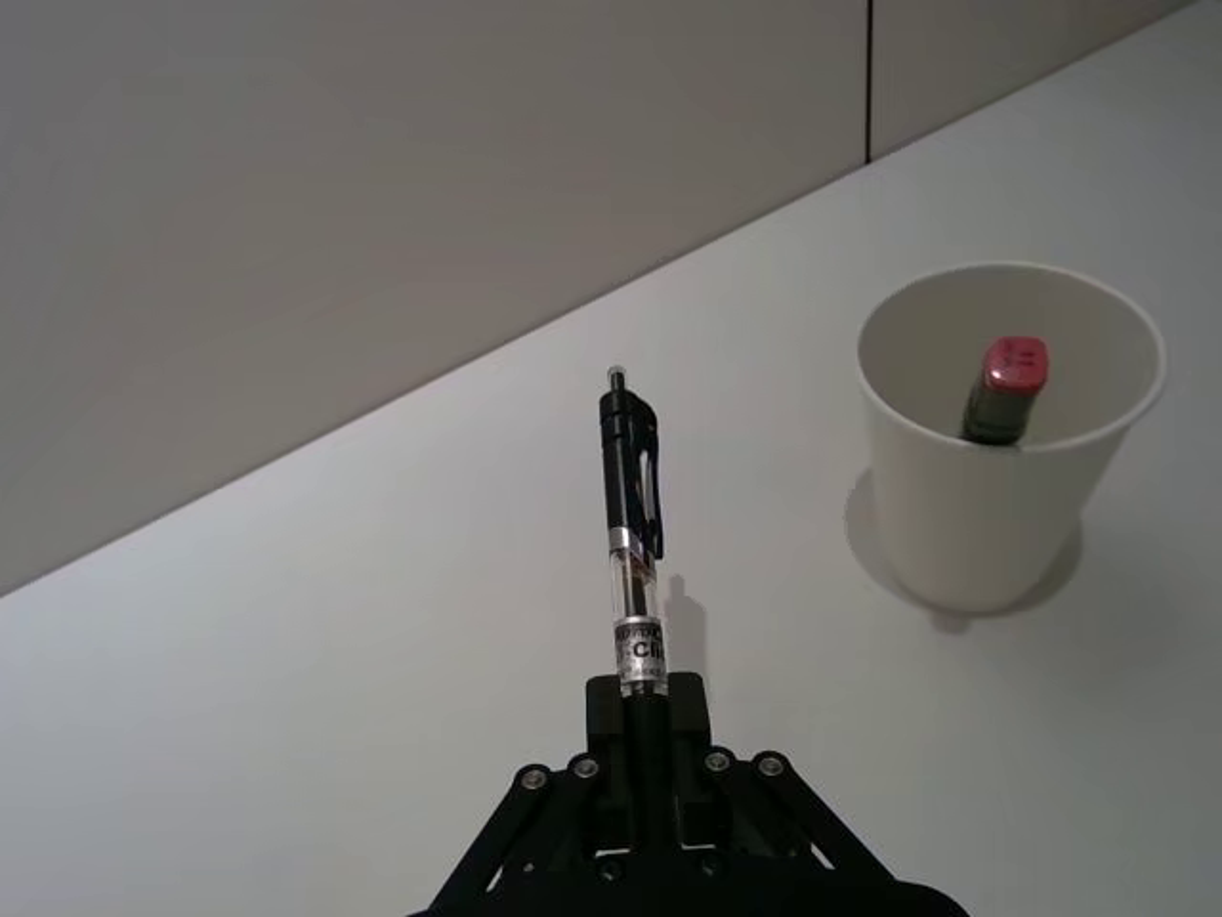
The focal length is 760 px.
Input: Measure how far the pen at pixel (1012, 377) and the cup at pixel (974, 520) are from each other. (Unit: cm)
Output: Approximately 7.8 cm.
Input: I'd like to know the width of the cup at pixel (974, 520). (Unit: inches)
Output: roughly 3.2 in
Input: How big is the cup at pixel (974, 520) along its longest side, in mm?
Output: About 121 mm, I think.
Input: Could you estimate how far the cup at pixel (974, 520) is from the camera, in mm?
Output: Maybe 237 mm.
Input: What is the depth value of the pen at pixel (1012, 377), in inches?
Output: I'd estimate 6.8 in.
